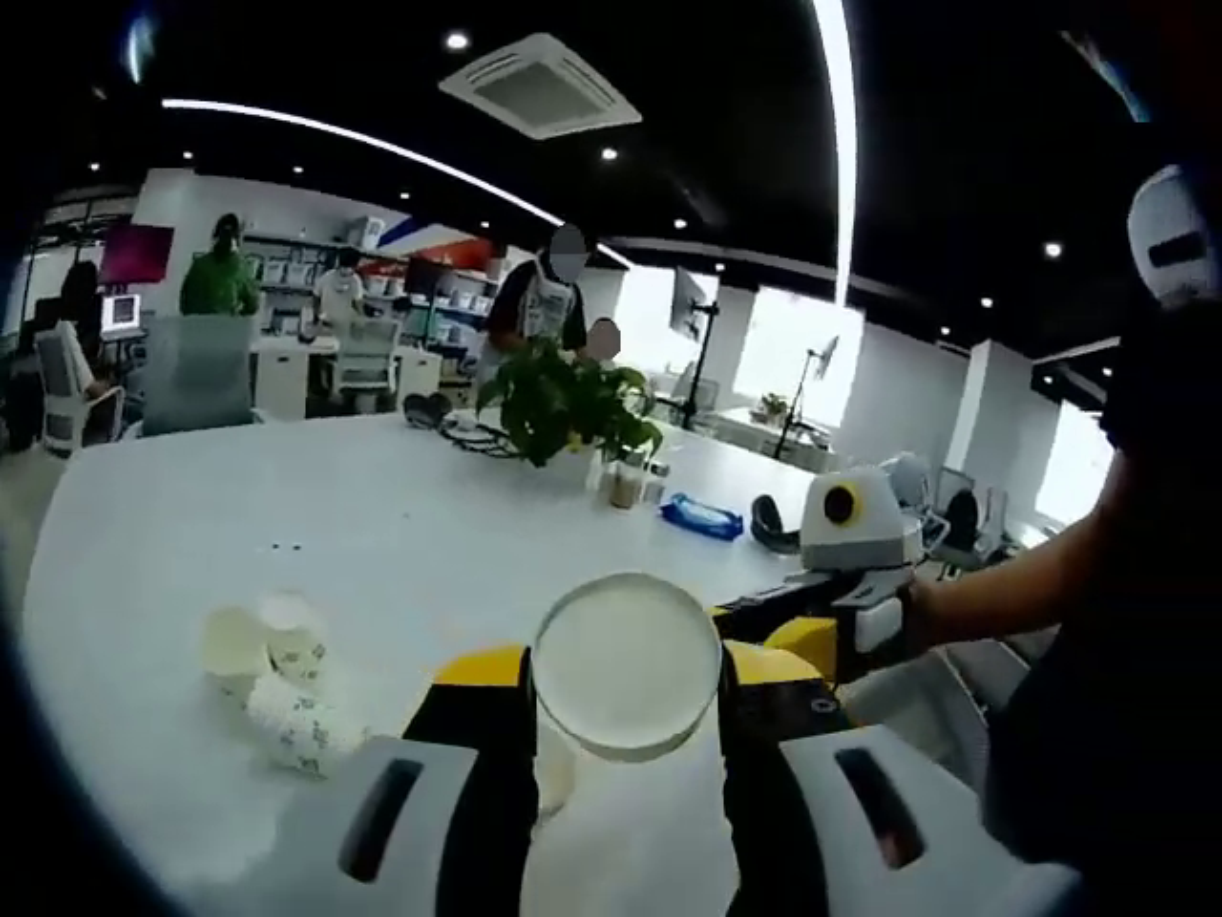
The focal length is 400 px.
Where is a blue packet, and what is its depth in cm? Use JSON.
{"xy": [680, 511], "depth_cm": 82.9}
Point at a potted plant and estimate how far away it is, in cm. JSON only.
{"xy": [562, 402], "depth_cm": 74.2}
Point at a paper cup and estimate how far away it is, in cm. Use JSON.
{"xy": [625, 654], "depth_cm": 9.6}
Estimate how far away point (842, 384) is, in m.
4.960
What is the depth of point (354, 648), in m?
0.298
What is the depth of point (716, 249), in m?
4.821
